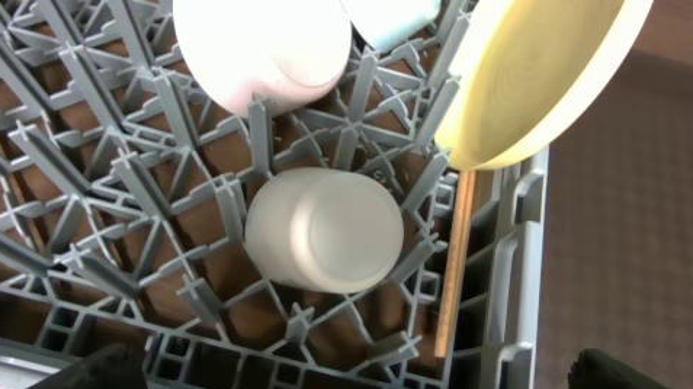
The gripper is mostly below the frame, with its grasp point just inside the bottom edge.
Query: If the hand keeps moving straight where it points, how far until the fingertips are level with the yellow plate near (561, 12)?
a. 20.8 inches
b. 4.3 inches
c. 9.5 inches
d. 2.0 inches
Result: c.
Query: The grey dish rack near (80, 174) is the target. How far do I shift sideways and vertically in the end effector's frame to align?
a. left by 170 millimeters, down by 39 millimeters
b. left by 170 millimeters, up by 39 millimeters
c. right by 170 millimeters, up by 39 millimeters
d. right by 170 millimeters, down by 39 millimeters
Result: a.
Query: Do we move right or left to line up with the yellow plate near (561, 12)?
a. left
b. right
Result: b.
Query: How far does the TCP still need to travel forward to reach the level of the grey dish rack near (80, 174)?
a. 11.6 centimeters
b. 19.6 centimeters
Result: b.
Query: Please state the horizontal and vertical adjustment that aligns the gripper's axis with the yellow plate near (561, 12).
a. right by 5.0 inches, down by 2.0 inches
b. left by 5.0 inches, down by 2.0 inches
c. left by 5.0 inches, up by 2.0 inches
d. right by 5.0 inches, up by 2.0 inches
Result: d.
